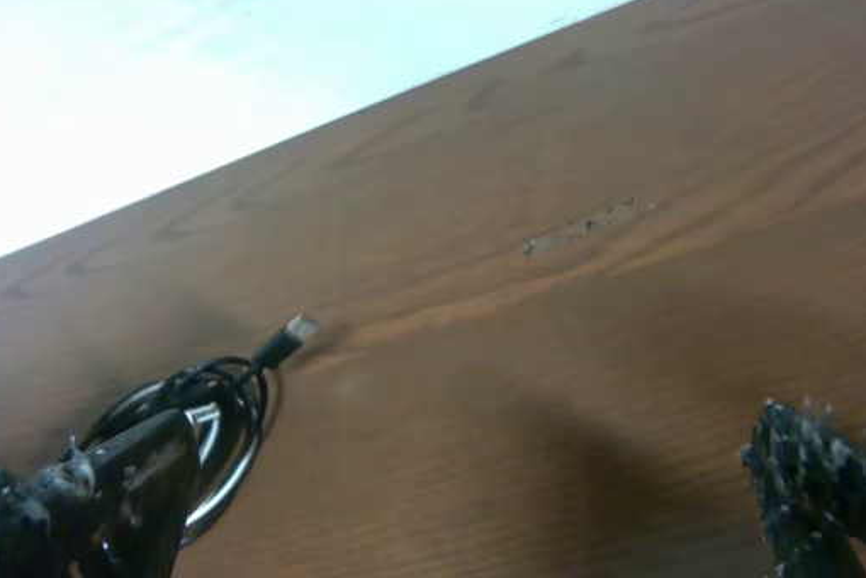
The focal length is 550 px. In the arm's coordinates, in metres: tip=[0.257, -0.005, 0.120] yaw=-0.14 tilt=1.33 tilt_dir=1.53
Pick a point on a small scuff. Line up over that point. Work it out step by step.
Small scuff: pixel (586, 223)
Where the gripper would land: below the picture
Error right in the picture ≈ 0.028 m
Error up in the picture ≈ 0.215 m
Picture right, in the arm's axes = (cos(yaw), sin(yaw)) = (cos(-0.14), sin(-0.14)) = (0.990, -0.140)
Picture up, in the arm's axes = (-sin(yaw), cos(yaw)) = (0.140, 0.990)
Move = error right * picture right + error up * picture up = 0.028 * (0.990, -0.140) + 0.215 * (0.140, 0.990) = (0.058, 0.209) m
New position = tip + move = (0.257, -0.005) + (0.058, 0.209) = (0.315, 0.204) m
Length of the move = sqrt(0.058^2 + 0.209^2) = 0.217 m
Lined up before the move (within 0.02 m)? 0.217 >= 0.02, so no
